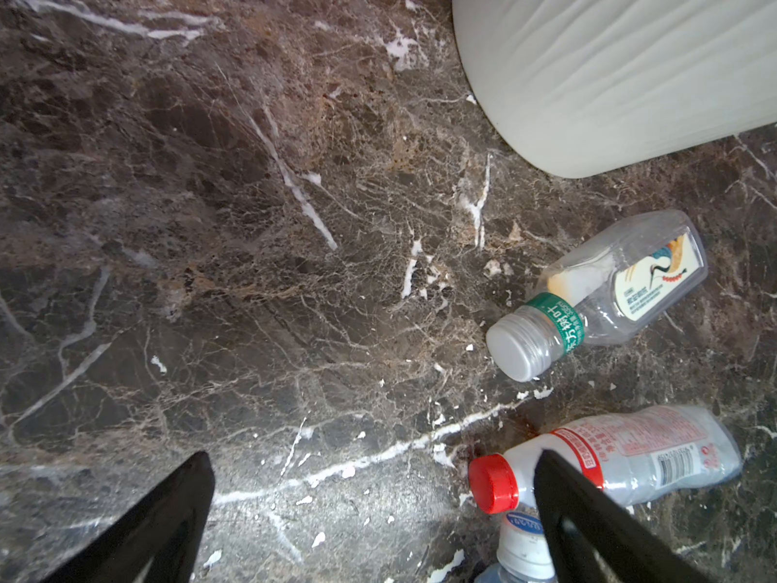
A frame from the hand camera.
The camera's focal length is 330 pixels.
How far to the left or right of where the gripper is pointing is the white cap at pixel 524,557? -> 91 millimeters right
find the forward offset of the white cap at pixel 524,557 from the fingertips along the approach axis -> 41 millimeters
Do the fingers need to come up or go down in the wrist cam's view to aim at the white cap at pixel 524,557? -> down
